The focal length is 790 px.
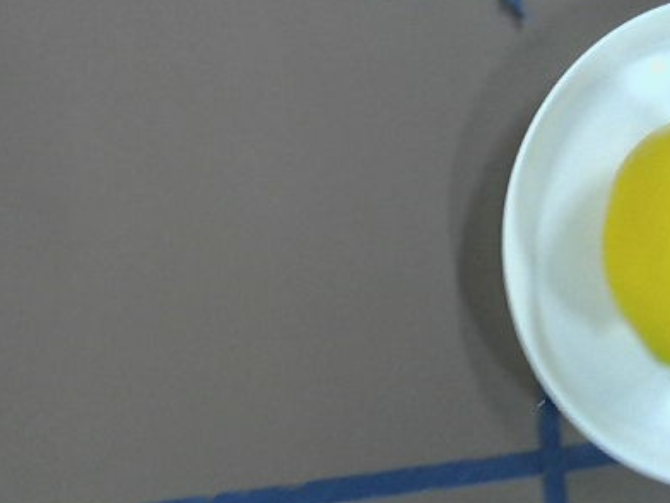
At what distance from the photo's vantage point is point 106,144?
0.299 meters

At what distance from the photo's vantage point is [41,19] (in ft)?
0.964

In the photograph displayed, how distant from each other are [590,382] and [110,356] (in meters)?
0.185

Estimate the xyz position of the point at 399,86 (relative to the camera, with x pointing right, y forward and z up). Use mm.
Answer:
(25, 312, 65)

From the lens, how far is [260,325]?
1.011 ft

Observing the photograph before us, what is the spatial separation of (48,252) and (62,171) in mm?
31

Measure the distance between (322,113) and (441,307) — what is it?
0.089m

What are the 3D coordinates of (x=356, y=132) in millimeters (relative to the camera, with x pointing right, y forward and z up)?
(8, 310, 47)

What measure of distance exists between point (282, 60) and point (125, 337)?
0.403 ft

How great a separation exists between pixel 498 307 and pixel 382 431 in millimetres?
67

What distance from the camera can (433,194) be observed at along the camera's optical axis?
0.315m

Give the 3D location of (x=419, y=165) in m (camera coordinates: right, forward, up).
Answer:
(0.033, 0.314, 0.034)

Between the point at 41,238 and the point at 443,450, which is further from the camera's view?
the point at 443,450

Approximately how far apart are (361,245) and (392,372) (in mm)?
51

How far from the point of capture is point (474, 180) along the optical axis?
1.039 ft

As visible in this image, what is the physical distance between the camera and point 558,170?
31.3 cm

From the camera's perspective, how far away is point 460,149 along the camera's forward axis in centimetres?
31.6

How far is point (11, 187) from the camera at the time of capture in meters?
0.294

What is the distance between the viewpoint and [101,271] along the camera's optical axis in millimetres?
300

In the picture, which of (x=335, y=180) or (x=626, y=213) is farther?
(x=335, y=180)
